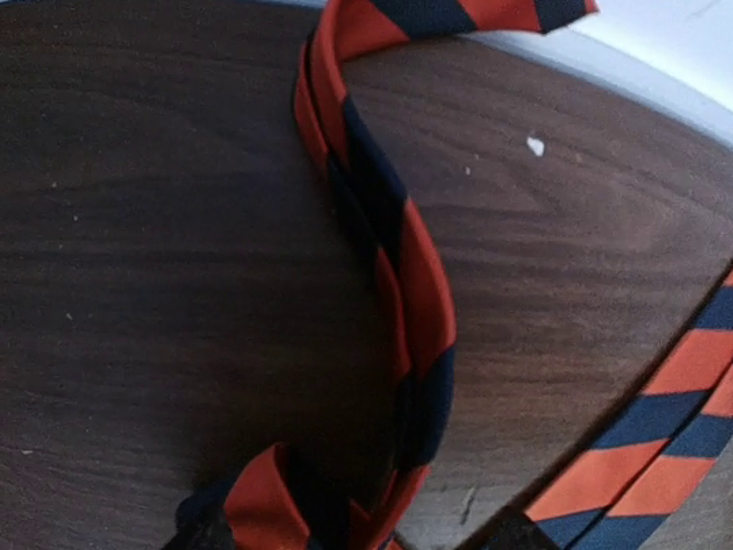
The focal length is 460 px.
Q: What depth does the camera see pixel <476, 267> at in metres?
A: 0.131 meters
Q: What is the distance between the camera and pixel <652, 56> in metres?
A: 0.147 meters
Q: Which is nearer to us in this shot, pixel <42, 326> or pixel <458, 109>?
A: pixel <42, 326>
Q: how far away is pixel <80, 125> from pixel <458, 109>
Answer in metres.
A: 0.113 meters
Q: does the camera sit more than 0.08 meters from pixel <257, 272>
A: yes
